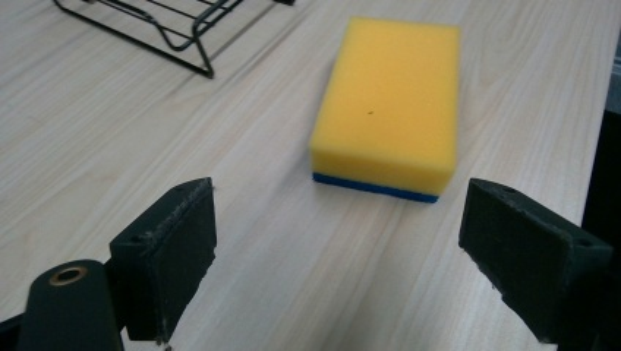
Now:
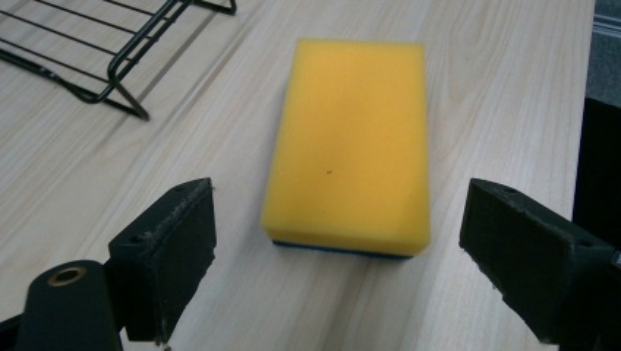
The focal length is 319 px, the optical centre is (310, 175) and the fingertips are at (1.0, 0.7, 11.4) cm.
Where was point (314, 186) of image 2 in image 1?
[356, 122]
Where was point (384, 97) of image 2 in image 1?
[422, 63]
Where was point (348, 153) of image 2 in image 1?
[388, 101]
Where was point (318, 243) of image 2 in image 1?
[354, 175]
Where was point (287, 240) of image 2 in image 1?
[327, 171]
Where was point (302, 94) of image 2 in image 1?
[351, 56]
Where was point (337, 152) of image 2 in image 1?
[378, 99]
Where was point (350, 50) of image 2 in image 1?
[396, 27]
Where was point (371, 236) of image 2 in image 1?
[403, 162]
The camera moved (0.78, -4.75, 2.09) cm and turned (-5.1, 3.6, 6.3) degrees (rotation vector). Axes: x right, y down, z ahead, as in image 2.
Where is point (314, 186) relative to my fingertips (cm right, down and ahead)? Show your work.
Match in image 1: (356, 122)
Lens distortion: small
Corrected for the turn = (356, 122) rotated by (5.1, -3.6, -6.3) degrees = (329, 89)
Parallax in y = 89 - 186 = -97 px
Pixels from centre = 89 - 175 = -86 px
Depth = (focal length * move down - pixels from centre * move ahead) / parallax = (319 * (-4.75) - (-86) * 2.09) / (-97) = (-1515.25 - (-179.74)) / (-97) = -1335.51 / (-97) = 13.8 cm
Right of the camera = (x - centre x) * depth / focal length = (314 - 310) * 13.8 / 319 = 0.2 cm
Down from the camera = (y - centre y) * depth / focal length = (186 - 175) * 13.8 / 319 = 0.5 cm
Offset = (right, down, depth) - fingertips = (0.2, 0.5, 13.8) - (1.0, 0.7, 11.4) = (-0.8, -0.2, 2.4) cm
Between the fingers? no
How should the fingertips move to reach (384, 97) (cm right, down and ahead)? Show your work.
Match in image 1: (422, 63)
Lens distortion: small
Corrected for the turn = (422, 63) rotated by (5.1, -3.6, -6.3) degrees = (389, 22)
Parallax in y = 22 - 97 = -75 px
Pixels from centre = 22 - 175 = -153 px
Depth = (focal length * move down - pixels from centre * move ahead) / parallax = (319 * (-4.75) - (-153) * 2.09) / (-75) = (-1515.25 - (-319.77)) / (-75) = -1195.48 / (-75) = 15.9 cm
Right of the camera = (x - centre x) * depth / focal length = (384 - 310) * 15.9 / 319 = 3.7 cm
Down from the camera = (y - centre y) * depth / focal length = (97 - 175) * 15.9 / 319 = -3.9 cm
Offset = (right, down, depth) - fingertips = (3.7, -3.9, 15.9) - (1.0, 0.7, 11.4) = (2.7, -4.6, 4.5) cm
Between the fingers? no
